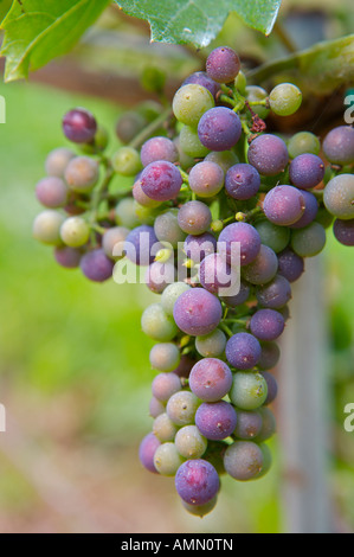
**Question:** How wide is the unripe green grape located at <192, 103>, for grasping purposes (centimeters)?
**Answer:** 1.2

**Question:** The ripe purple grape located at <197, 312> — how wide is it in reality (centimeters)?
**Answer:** 1.4

